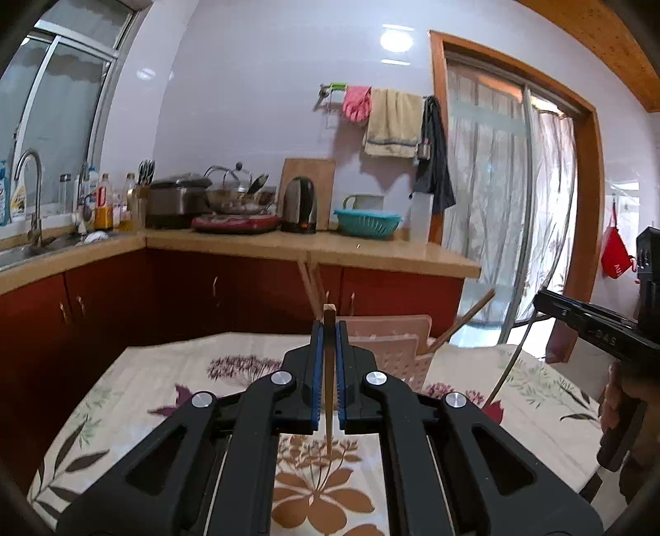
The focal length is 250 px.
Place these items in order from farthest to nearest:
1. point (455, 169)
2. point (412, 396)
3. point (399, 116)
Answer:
1. point (455, 169)
2. point (399, 116)
3. point (412, 396)

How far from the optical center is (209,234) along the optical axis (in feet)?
2.646

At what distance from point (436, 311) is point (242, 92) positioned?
1.432 metres

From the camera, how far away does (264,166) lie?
3.949 ft

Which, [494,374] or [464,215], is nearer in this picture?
[494,374]

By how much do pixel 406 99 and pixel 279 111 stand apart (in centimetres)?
64.8

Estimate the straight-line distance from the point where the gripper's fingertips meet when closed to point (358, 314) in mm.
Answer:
619

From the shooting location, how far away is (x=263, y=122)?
1.153 meters

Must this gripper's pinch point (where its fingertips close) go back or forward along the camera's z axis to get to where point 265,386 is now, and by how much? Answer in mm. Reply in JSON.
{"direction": "back", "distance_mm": 58}

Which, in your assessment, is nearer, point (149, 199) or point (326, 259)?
point (326, 259)

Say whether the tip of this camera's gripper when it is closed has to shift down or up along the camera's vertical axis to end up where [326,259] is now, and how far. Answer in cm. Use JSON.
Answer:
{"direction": "up", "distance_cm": 5.3}

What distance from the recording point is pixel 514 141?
1207mm

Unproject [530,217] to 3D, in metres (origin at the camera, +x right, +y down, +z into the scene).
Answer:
(1.262, -0.304, 1.215)

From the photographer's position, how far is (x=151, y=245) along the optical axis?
0.740m

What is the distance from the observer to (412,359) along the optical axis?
13.42 inches

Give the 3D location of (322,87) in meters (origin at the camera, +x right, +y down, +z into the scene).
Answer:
(-0.035, -0.880, 1.030)

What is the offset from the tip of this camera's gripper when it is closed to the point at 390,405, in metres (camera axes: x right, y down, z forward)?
(0.018, 0.006, -0.066)

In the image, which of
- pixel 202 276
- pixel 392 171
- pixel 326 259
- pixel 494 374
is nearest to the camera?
pixel 494 374

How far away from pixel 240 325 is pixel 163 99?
62.71 inches

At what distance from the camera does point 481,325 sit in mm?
1453

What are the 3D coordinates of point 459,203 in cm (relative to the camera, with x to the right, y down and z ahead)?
(77.5, -37.2, 134.9)

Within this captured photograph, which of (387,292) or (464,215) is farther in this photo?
(464,215)

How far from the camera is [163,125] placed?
1193mm

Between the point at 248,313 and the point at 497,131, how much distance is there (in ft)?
5.765

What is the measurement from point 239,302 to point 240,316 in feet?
0.160

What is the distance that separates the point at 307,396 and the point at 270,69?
1553 millimetres

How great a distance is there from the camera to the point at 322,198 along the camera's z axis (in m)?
1.155
